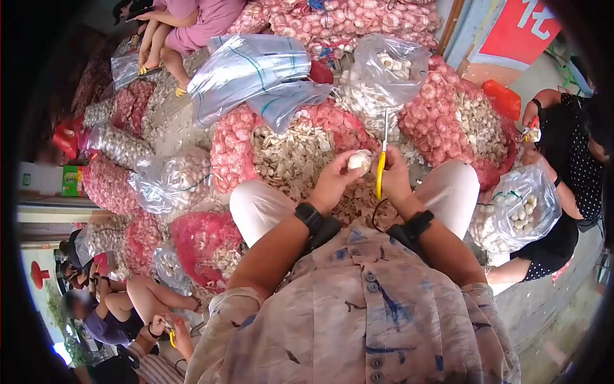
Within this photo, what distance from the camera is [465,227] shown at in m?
0.374

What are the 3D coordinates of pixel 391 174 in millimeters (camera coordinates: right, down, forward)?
(153, -63, 391)

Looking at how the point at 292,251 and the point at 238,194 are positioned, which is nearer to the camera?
the point at 292,251

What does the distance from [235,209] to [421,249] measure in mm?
445

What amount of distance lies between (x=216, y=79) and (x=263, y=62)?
267mm

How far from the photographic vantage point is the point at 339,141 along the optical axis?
2.473 feet

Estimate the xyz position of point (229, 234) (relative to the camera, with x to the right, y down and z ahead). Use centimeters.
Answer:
(-43.1, 14.6, 88.1)

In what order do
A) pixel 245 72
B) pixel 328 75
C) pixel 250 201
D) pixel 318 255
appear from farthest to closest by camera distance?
1. pixel 328 75
2. pixel 245 72
3. pixel 250 201
4. pixel 318 255

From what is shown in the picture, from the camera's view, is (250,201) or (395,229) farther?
(250,201)

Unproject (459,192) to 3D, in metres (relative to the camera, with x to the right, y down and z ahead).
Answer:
(0.310, -0.028, 0.354)

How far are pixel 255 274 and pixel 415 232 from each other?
0.312m

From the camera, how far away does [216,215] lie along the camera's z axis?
979mm

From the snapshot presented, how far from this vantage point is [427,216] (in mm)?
337

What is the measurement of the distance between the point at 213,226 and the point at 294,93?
69.4 centimetres

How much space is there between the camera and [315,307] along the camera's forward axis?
7.05 inches

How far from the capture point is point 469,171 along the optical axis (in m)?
0.350

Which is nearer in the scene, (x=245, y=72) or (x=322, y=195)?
(x=322, y=195)

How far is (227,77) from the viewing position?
76.0 cm

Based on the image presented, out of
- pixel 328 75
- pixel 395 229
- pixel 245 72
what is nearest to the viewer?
pixel 395 229

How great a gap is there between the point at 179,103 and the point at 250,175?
109.6 cm

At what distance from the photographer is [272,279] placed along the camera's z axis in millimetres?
323

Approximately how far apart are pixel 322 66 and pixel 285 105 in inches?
17.95

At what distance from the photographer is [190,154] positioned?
0.790m
